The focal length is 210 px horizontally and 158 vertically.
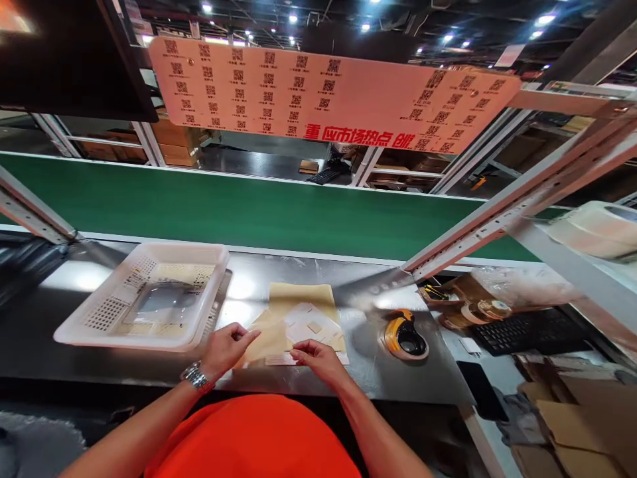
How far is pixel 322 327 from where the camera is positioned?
2.257 feet

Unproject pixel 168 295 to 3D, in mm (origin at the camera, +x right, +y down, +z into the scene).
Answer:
(-508, 253, 628)

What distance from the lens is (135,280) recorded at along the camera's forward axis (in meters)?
0.612

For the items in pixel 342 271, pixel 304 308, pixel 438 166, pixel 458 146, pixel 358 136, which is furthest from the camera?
pixel 438 166

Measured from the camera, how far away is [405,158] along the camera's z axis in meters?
1.836

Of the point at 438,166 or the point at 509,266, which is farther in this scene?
the point at 438,166

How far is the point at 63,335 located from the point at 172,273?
32.4cm

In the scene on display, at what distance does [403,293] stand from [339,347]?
15.81 inches

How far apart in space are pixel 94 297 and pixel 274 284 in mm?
534

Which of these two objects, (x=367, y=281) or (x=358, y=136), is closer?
(x=358, y=136)

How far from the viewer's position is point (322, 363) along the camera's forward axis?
448 mm

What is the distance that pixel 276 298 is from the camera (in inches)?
28.69

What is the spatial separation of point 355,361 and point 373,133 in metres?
0.803

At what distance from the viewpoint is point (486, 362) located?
875 mm

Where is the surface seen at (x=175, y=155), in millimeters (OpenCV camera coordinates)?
(-1124, -857, 1451)

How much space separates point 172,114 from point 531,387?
1441 millimetres

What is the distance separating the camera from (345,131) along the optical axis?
1.406 feet

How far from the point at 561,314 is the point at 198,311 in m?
1.592

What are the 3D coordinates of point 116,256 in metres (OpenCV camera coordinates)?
(-0.971, 0.116, 0.848)

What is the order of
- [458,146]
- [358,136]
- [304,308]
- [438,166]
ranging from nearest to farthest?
[358,136] < [458,146] < [304,308] < [438,166]

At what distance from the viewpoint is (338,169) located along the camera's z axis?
176.1cm

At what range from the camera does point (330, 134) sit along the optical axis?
430 millimetres
